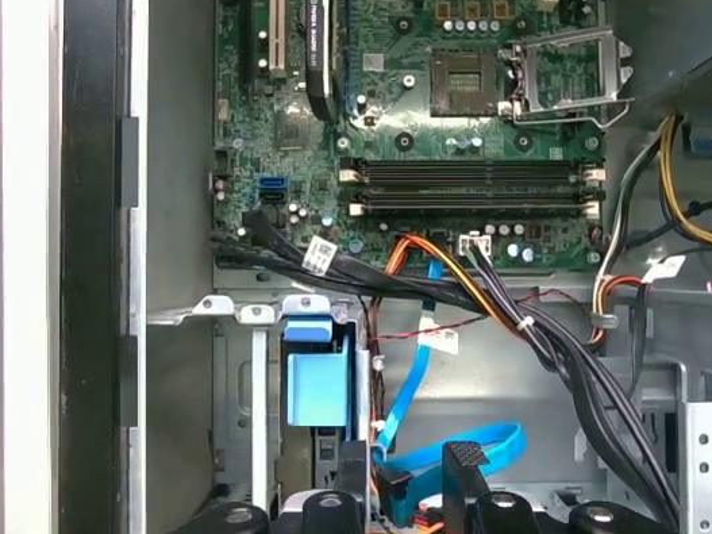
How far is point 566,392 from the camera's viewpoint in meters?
0.348

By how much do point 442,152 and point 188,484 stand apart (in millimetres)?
242

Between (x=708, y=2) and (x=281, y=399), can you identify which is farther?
(x=708, y=2)

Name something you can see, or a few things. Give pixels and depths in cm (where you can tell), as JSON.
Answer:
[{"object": "blue flat cable", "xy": [489, 449]}, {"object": "main circuit board", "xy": [457, 103], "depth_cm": 33.3}]

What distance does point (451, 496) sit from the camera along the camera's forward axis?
137 mm

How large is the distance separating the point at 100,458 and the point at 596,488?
0.302 metres

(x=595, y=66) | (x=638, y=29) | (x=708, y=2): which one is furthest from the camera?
(x=595, y=66)

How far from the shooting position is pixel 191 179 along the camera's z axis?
11.72 inches

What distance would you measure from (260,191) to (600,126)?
0.209 meters

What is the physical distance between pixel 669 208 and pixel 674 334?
8.8cm

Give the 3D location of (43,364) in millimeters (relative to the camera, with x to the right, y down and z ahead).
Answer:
(-209, 65, 363)

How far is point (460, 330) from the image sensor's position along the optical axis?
0.352 m

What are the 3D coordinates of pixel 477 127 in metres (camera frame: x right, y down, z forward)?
(0.077, -0.088, 0.334)

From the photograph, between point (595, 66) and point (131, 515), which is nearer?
point (131, 515)

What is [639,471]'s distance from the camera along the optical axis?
222 mm

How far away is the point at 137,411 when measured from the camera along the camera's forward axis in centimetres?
18.8

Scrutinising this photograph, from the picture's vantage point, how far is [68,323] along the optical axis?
18.3cm

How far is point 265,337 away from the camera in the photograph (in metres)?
0.200
